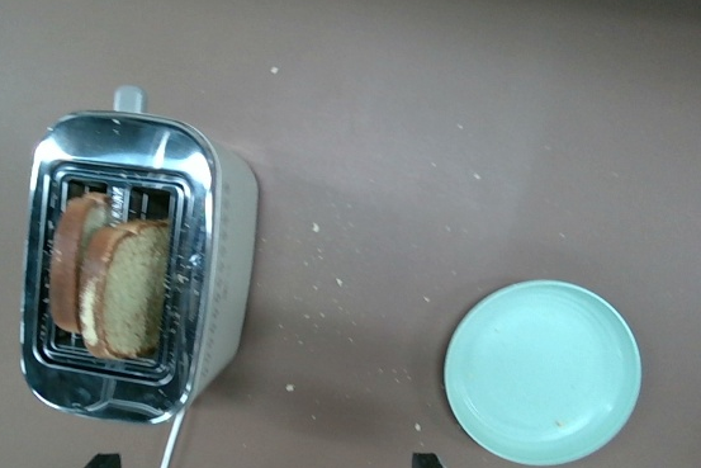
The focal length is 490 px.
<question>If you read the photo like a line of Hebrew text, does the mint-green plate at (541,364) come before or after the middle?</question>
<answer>Before</answer>
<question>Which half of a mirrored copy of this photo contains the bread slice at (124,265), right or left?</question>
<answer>Right</answer>
